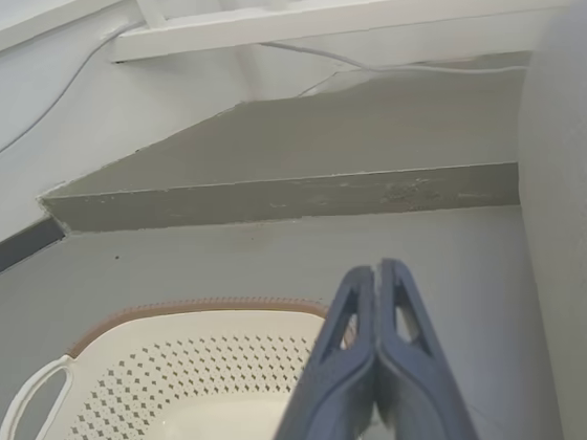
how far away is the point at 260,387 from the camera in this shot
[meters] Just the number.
0.603
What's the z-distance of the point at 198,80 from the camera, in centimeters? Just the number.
99.8
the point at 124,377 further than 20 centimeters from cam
yes
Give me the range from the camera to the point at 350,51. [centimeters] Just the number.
102.5
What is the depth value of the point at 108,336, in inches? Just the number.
22.0
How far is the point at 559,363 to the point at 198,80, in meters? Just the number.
0.824
